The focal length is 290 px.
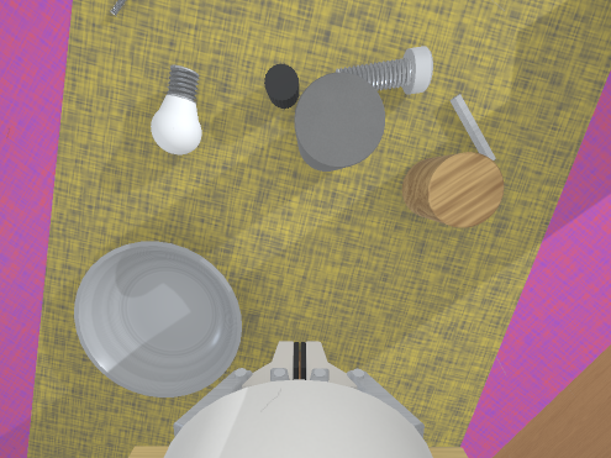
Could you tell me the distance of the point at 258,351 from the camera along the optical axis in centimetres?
22.1

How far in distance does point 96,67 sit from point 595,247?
362 mm

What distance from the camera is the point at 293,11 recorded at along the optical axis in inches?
7.12

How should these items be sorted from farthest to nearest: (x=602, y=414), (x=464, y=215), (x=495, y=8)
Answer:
(x=602, y=414) > (x=495, y=8) > (x=464, y=215)

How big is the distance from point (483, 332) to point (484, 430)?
0.086 metres

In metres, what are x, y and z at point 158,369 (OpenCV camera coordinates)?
(-0.108, 0.104, 0.212)

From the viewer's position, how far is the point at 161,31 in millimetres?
183

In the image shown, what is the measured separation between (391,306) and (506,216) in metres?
0.102

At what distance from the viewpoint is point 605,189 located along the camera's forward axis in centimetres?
20.1

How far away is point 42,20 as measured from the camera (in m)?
0.182

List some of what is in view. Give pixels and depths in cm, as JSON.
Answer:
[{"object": "cap", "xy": [282, 85], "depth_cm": 16.9}, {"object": "bulb", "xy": [178, 114], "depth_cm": 16.7}, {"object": "bolt", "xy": [399, 72], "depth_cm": 17.0}, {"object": "cylinder", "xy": [338, 121], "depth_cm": 12.3}, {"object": "bowl", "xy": [158, 319], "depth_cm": 21.2}]

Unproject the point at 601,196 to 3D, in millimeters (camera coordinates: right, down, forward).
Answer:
(205, -22, 202)

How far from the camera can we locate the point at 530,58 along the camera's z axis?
18.6 cm

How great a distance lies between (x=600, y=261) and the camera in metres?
0.210

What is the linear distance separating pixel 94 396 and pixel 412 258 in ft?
0.882

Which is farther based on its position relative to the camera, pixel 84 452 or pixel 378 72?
pixel 84 452

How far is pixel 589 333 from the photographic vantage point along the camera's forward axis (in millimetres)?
219
